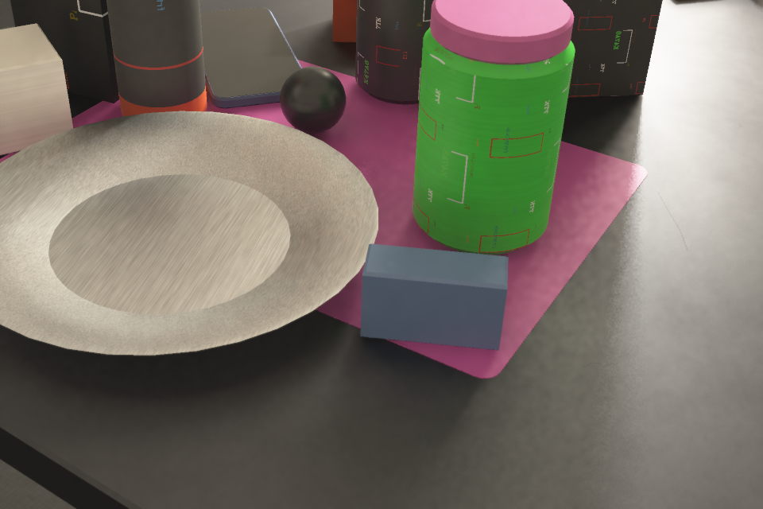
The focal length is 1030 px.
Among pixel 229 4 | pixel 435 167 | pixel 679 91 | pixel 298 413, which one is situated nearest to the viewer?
pixel 298 413

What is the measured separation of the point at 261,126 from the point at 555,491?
309mm

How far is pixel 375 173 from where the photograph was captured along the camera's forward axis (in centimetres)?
64.1

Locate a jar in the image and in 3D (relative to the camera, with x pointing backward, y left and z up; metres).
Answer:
[491, 121], at (-0.520, -0.055, 0.067)

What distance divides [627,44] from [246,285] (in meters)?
0.335

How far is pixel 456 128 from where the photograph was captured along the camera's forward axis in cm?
53.0

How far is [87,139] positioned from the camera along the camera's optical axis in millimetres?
629

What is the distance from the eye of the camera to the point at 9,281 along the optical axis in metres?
0.524

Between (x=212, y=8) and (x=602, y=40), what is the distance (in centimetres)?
31.8

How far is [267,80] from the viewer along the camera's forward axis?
718mm

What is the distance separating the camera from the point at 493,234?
1.843 feet

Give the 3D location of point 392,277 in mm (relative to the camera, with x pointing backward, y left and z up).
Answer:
(-493, -5, -11)

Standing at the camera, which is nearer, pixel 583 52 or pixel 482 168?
pixel 482 168

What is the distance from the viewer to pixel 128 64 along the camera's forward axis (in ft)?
2.148

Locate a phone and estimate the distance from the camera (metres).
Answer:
(245, 57), 0.745 metres

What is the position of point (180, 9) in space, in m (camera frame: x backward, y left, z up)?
(-0.637, 0.124, 0.151)

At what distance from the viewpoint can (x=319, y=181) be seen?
1.991 feet

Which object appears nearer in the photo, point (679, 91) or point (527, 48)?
point (527, 48)

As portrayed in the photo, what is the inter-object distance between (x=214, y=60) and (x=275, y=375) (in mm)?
321
